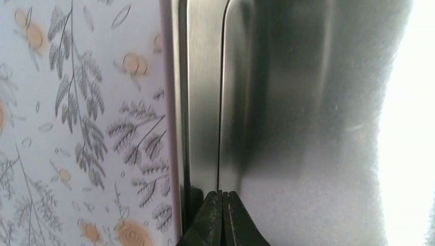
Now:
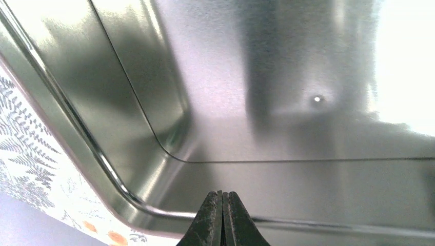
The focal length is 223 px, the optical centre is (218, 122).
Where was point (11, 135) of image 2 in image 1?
out of view
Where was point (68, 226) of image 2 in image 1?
out of view
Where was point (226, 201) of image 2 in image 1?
on the gripper
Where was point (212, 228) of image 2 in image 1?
on the gripper
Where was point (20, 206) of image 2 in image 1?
out of view
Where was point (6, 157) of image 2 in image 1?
out of view
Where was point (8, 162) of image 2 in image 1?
out of view
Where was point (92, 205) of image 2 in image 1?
out of view
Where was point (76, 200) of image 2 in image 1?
out of view
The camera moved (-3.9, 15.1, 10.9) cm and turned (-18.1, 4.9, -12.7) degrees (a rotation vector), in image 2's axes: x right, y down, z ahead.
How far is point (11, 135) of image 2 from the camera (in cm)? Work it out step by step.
In image 1: out of view, so can't triangulate
Estimated depth ≈ 20.6 cm
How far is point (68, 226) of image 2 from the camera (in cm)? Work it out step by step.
In image 1: out of view, so can't triangulate
Estimated depth ≈ 29.4 cm
